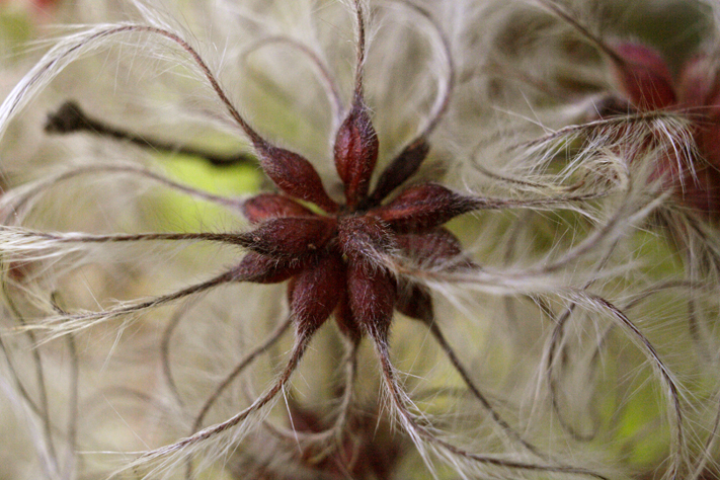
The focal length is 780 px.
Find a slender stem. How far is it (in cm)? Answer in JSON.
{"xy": [101, 129], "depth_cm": 4.2}
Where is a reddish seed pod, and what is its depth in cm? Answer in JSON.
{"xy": [355, 152], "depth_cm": 3.3}
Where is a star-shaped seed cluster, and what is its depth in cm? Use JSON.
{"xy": [349, 231], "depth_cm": 3.2}
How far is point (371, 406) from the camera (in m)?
0.039
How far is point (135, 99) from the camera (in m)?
0.044
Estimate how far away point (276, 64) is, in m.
0.045
